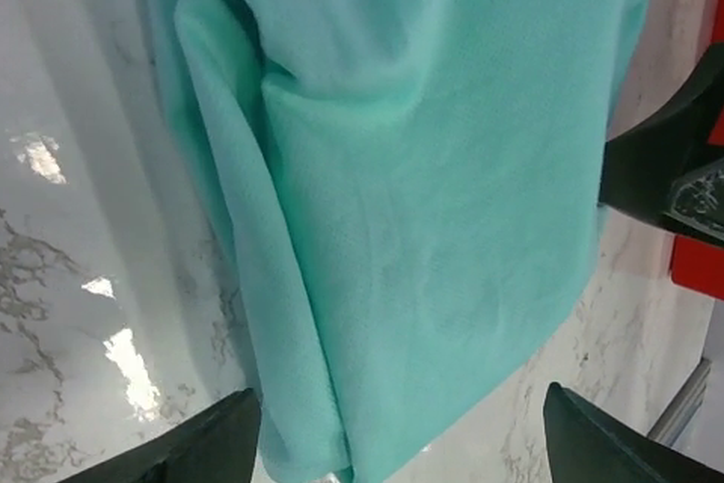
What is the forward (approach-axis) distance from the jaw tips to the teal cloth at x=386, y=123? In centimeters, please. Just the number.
5.9
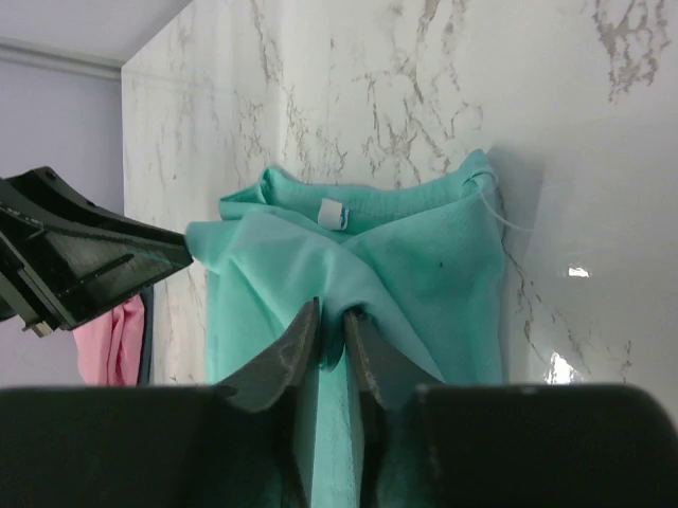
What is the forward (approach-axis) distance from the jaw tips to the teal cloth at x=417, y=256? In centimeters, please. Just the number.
2.3
